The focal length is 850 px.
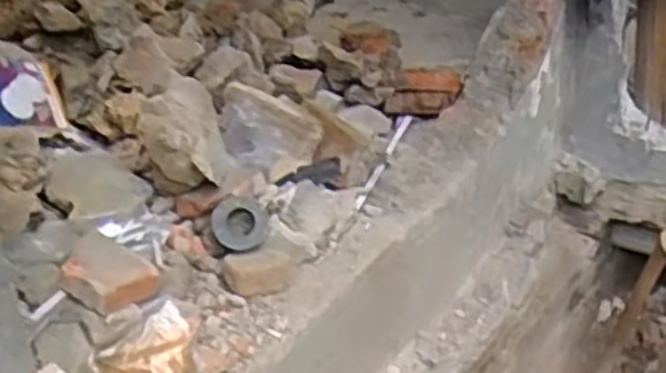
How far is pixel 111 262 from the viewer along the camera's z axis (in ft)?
3.80

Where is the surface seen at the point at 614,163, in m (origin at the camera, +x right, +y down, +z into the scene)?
(0.694, -0.056, 2.073)

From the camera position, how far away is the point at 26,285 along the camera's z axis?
1183 millimetres

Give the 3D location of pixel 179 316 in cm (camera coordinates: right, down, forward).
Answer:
(-19.9, 16.9, 111.4)

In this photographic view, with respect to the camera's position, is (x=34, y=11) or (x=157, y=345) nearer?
(x=157, y=345)

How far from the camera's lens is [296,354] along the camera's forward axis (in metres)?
1.25

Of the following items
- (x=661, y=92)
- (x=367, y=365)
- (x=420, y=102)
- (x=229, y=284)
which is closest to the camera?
(x=229, y=284)

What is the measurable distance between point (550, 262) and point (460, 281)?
350 millimetres

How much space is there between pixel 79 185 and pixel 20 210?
15.1 cm

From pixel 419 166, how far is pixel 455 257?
19.7 centimetres

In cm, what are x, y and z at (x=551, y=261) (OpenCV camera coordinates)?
(50.8, 17.4, 196.2)

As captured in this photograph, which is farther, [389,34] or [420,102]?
[389,34]

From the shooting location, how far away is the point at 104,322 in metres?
1.09

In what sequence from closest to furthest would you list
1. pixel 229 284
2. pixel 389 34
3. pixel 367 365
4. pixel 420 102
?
pixel 229 284 < pixel 367 365 < pixel 420 102 < pixel 389 34

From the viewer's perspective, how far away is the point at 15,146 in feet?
4.24

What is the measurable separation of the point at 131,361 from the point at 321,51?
0.95m

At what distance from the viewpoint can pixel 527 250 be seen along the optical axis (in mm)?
1881

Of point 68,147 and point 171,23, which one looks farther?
point 171,23

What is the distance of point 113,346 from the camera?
1.08 metres

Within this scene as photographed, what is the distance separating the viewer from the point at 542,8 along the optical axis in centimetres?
192.7

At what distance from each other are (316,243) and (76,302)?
0.41m

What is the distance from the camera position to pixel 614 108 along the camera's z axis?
2023 mm

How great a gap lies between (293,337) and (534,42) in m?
0.99
